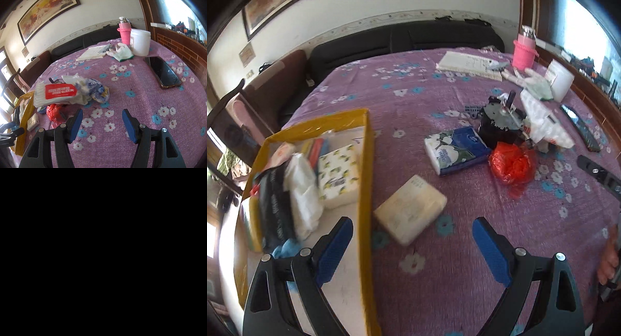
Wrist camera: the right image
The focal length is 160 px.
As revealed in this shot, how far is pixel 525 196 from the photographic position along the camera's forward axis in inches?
6.44

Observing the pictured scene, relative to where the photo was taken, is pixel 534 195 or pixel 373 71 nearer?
pixel 534 195

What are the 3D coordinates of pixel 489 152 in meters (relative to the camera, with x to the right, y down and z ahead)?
(0.094, -0.026, 0.178)

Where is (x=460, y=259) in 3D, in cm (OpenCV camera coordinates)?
(4.7, 8.6, 13.7)

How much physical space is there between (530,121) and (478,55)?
1.645ft

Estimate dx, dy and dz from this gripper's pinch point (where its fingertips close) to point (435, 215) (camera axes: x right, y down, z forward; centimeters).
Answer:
(2.1, 0.6, 2.1)

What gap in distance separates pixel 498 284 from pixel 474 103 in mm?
290

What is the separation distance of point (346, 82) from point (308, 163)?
1.103 feet

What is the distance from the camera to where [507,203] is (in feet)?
0.533

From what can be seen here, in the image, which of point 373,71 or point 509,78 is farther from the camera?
point 373,71

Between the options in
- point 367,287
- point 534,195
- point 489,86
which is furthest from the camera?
point 489,86

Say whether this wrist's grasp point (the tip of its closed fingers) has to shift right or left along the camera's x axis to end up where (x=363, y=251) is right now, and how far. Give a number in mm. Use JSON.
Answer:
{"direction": "left", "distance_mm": 42}

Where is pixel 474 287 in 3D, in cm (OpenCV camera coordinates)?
(6.0, 11.2, 11.9)

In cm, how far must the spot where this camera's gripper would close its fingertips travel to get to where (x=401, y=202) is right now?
3.0

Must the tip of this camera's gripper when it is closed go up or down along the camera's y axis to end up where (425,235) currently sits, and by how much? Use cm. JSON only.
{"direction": "down", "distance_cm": 2.9}

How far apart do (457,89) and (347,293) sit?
391mm

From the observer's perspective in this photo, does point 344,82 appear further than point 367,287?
Yes

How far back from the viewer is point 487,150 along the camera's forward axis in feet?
0.587

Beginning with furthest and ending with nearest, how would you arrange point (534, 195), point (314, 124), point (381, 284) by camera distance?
point (314, 124) → point (534, 195) → point (381, 284)

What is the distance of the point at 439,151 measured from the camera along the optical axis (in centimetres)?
17.9

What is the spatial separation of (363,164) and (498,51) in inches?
54.00

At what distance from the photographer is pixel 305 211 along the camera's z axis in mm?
146

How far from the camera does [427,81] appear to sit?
0.326 m

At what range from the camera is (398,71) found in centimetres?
38.3

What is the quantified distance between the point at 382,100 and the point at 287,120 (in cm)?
116.2

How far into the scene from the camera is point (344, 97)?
332 mm

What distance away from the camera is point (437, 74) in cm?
34.8
